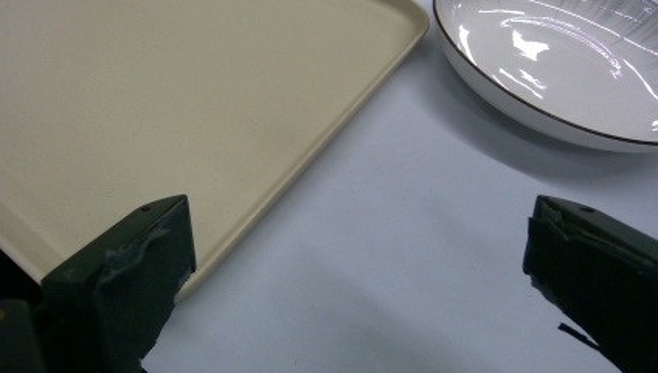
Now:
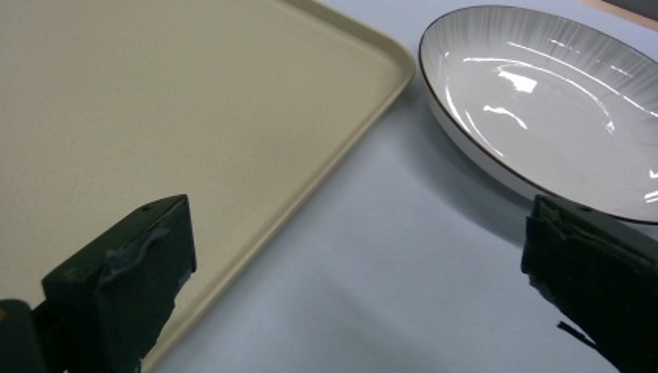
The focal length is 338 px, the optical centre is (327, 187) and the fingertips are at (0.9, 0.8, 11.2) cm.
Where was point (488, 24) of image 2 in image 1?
out of view
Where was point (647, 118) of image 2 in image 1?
[656, 61]
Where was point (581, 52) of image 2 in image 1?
[589, 2]
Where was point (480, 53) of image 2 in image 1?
[490, 6]
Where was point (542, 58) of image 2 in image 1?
[551, 10]
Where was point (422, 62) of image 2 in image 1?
[437, 13]
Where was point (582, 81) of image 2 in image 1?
[592, 31]
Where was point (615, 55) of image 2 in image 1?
[623, 3]
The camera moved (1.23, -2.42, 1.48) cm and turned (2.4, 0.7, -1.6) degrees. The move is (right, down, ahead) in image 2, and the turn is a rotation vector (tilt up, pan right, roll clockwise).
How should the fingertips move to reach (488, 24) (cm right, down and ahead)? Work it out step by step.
Match in image 1: out of view, so can't triangulate
Depth by eye ≈ 24.8 cm
Right of the camera ≈ 11.9 cm
Down from the camera ≈ -12.1 cm
From the fingertips = (right, down, depth) − fingertips = (11.9, -12.1, 24.8) − (0.9, 0.8, 11.2) = (11.0, -12.9, 13.6) cm
Would the fingertips close on that exact spot? no
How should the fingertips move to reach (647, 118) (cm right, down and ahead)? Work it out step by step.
Match in image 1: (656, 61)
Lens distortion: small
Corrected for the turn = (656, 61) rotated by (-2.4, -0.7, 1.6) degrees = (647, 87)
Shift in y = 87 − 118 = -31 px
Pixels from centre = 87 − 187 = -100 px
Depth = (focal length × move down − pixels from centre × move ahead) ÷ shift = (338 × (-2.42) − (-100) × 1.48) ÷ (-31) = (-817.96 − (-148)) ÷ (-31) = -669.96 ÷ (-31) = 21.6 cm
Right of the camera ≈ 20.7 cm
Down from the camera ≈ -4.4 cm
From the fingertips = (right, down, depth) − fingertips = (20.7, -4.4, 21.6) − (0.9, 0.8, 11.2) = (19.8, -5.2, 10.4) cm
Would the fingertips close on that exact spot? no
